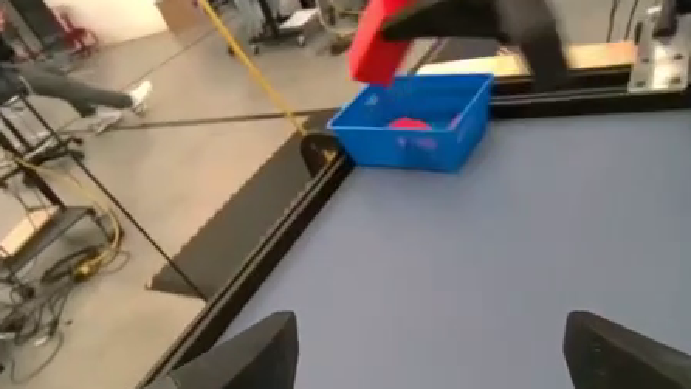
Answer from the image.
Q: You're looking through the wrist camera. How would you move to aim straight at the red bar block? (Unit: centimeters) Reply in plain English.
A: Approximately 1.7 centimeters to the left and 6.5 centimeters up.
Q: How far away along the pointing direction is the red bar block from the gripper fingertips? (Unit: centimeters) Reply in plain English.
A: 24.5 centimeters.
